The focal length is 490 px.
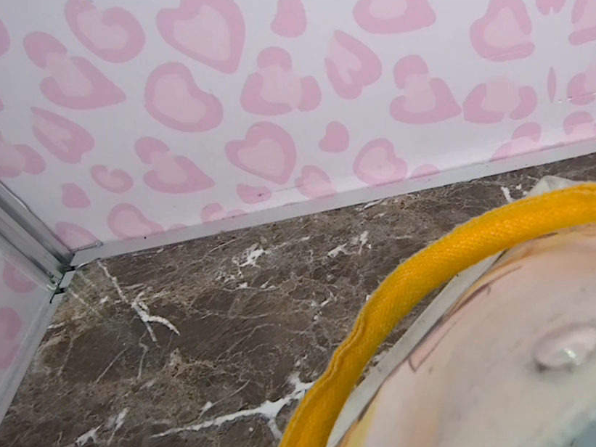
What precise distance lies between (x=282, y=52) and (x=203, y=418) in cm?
30.2

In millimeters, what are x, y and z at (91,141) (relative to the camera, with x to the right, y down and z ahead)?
(-197, -79, 563)

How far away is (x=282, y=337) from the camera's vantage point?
447 mm

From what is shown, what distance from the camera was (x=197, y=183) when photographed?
585 mm

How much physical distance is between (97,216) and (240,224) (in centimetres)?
17.7

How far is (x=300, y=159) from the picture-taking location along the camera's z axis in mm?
543

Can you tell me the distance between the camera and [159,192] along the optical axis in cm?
60.1

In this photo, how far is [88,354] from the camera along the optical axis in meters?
0.530

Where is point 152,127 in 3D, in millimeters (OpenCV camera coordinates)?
(-136, -91, 541)

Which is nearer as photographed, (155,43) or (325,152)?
(155,43)

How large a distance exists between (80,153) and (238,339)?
260 mm

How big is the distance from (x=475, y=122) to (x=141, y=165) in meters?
0.357

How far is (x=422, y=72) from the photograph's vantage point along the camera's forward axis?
0.452 meters

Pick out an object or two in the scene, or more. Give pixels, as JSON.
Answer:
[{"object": "yellow handle", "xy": [398, 283]}]

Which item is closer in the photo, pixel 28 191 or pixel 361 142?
pixel 361 142

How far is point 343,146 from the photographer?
523mm

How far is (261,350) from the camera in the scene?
448 millimetres

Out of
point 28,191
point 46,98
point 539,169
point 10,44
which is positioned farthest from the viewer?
point 28,191
